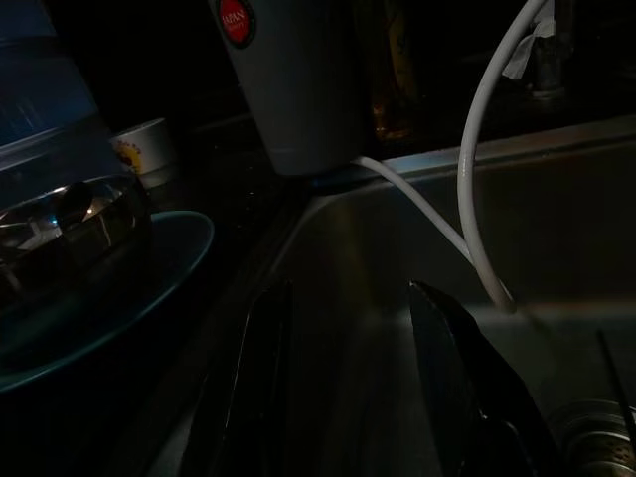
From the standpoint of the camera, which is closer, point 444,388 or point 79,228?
point 444,388

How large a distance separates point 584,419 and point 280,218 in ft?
1.11

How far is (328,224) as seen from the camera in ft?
1.40

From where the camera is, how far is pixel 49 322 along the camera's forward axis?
8.72 inches

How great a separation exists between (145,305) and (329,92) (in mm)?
263

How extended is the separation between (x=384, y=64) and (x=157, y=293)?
315mm

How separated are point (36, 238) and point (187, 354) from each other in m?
0.16

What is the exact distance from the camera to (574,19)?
348 millimetres

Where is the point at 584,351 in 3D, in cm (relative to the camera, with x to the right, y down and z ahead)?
(27.9, 12.5, 41.2)

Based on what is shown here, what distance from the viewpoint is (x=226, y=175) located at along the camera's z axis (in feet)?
1.71

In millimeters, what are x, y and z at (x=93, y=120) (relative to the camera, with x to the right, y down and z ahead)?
(-309, -153, 554)

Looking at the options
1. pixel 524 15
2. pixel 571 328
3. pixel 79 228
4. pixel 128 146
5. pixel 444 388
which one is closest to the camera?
pixel 444 388

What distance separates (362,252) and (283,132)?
155 mm

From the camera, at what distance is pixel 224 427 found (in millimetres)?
62

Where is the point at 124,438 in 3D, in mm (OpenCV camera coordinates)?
(-92, 100, 191)

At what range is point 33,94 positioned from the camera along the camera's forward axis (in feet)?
1.64

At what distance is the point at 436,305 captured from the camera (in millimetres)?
92

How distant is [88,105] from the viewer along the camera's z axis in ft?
1.84

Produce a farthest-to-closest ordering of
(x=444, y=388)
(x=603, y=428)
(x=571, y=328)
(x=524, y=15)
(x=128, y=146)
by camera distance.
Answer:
(x=128, y=146)
(x=571, y=328)
(x=603, y=428)
(x=524, y=15)
(x=444, y=388)

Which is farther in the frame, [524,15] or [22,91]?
[22,91]

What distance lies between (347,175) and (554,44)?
22.8 centimetres

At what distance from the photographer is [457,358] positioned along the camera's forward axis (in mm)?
76

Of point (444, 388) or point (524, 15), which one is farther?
point (524, 15)
